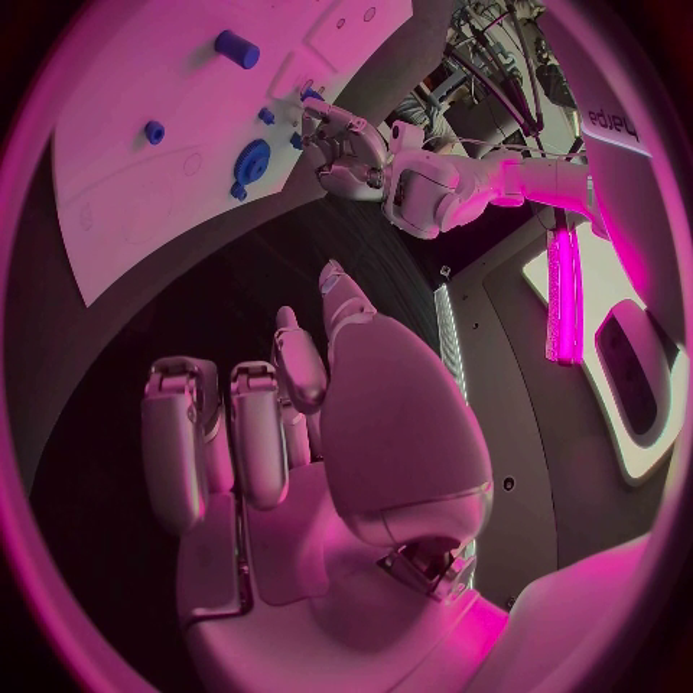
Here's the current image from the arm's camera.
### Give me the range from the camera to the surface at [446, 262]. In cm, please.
about 253.6 centimeters

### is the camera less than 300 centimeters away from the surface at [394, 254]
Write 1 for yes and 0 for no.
1

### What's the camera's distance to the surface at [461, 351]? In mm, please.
about 1769 millimeters

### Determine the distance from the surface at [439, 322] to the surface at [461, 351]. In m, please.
about 0.601 meters

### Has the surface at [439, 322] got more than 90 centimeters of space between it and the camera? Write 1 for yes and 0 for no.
1

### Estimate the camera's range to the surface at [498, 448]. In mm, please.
about 1028 millimeters

